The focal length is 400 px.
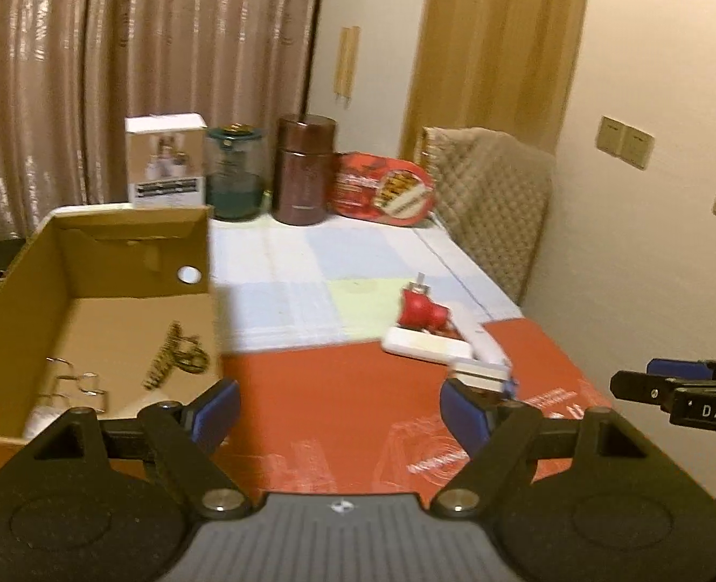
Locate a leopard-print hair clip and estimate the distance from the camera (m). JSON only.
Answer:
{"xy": [175, 357], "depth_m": 0.413}

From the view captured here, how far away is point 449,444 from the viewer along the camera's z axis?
384 mm

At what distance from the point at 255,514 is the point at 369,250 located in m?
0.651

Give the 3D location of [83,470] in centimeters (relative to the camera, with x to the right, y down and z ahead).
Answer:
(-5.2, 3.5, 5.8)

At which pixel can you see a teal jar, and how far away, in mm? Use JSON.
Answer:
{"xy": [235, 174], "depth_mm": 666}

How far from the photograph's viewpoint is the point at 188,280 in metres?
0.505

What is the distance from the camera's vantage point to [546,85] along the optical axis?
0.899 m

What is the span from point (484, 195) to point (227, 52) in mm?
1083

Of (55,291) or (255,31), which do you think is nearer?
(55,291)

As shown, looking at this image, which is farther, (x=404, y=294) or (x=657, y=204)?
(x=657, y=204)

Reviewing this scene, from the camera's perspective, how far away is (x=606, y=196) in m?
0.895

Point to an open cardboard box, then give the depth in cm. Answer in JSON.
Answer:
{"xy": [83, 247], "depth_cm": 42.1}

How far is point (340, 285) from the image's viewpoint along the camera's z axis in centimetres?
59.6

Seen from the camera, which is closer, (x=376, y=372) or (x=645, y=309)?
(x=376, y=372)

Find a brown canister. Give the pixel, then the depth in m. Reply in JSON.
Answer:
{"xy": [305, 177], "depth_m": 0.696}

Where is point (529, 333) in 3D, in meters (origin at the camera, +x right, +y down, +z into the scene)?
(0.259, 0.065, 0.564)

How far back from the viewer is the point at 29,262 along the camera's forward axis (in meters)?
0.322

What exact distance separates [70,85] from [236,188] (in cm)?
111.3

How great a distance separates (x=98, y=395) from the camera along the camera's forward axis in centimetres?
34.5

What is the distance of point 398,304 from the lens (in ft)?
1.903

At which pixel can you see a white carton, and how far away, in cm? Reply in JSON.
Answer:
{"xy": [167, 168], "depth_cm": 59.3}

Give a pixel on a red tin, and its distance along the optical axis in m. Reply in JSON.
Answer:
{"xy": [385, 190], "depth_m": 0.775}

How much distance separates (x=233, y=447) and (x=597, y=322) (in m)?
0.991
